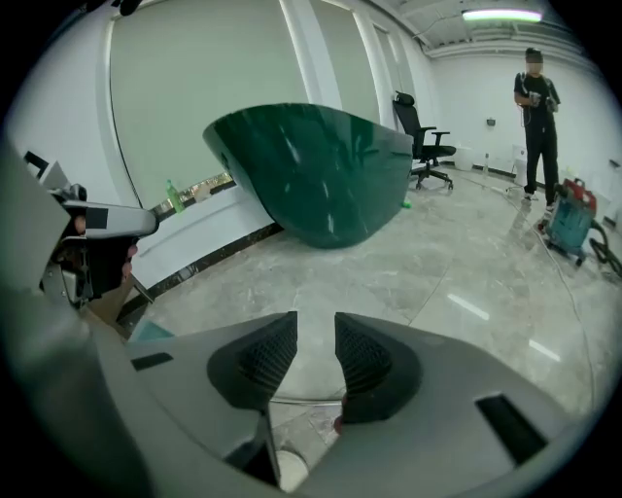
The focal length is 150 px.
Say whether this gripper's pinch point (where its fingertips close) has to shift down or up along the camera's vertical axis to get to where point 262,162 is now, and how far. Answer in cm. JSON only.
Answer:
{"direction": "up", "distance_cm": 32.2}

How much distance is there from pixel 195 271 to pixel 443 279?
1479mm

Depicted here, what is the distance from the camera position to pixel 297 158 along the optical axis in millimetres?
423

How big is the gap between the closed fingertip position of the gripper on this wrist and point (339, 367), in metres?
0.39

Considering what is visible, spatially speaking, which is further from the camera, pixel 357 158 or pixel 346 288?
pixel 346 288

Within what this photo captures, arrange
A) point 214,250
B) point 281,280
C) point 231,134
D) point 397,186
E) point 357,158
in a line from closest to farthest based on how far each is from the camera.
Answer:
point 231,134 < point 357,158 < point 281,280 < point 397,186 < point 214,250

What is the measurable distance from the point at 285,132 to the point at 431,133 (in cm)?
220.9

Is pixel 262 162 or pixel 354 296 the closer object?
pixel 262 162

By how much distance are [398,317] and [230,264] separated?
3.287 feet

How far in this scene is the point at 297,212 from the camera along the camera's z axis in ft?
1.95

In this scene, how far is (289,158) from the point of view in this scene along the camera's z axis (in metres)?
0.42

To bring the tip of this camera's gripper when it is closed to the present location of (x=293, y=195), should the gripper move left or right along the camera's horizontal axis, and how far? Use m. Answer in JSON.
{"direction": "left", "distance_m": 0.067}

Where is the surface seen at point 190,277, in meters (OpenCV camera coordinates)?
(-0.924, 0.246, 0.899)

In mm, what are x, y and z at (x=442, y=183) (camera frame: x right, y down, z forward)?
(1703, -810, 1462)

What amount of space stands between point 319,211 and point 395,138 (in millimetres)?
554

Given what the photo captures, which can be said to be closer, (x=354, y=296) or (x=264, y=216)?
(x=354, y=296)

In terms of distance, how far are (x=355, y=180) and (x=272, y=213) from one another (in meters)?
0.38

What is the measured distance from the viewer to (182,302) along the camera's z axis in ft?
2.26

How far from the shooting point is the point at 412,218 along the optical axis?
35.73 inches

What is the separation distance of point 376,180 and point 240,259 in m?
0.95

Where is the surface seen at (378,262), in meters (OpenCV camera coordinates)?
(0.309, 0.081, 0.653)

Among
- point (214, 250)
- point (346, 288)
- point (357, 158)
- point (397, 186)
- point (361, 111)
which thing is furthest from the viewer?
point (361, 111)

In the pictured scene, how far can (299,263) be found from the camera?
0.78 m

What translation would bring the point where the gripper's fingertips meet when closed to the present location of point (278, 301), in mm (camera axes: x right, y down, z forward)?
(-140, 187, 488)

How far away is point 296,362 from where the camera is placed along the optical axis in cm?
37.4

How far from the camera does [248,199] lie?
0.96m

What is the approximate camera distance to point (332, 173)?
48.7 cm
